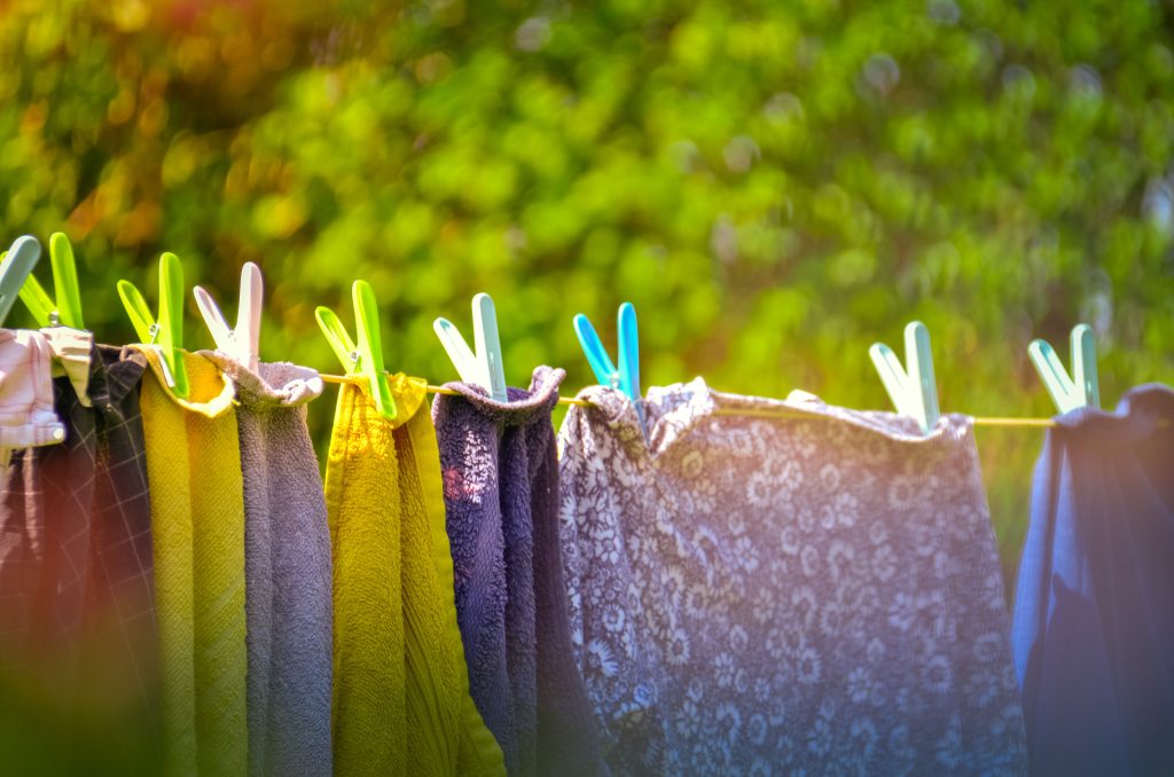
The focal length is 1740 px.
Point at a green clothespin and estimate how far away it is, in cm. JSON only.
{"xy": [165, 322], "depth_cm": 84.1}
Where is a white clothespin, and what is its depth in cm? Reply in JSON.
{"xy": [914, 381], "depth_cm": 112.8}
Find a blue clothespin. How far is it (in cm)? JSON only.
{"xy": [626, 356], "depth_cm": 102.5}
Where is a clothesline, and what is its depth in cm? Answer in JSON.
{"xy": [780, 409], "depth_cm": 107.6}
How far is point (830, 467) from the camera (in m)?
1.105
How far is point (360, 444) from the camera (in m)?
0.909
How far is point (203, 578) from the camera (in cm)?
84.4
